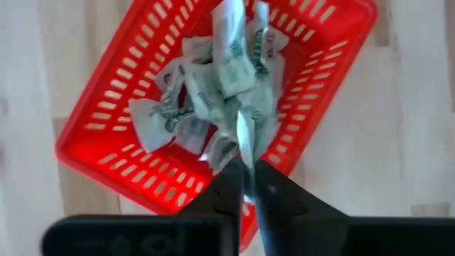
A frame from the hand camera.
In my own camera frame, to point at the basket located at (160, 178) I have to go down.
Measured against the claw, the basket lies left.
The distance between the lens and the basket is 5.6 inches.
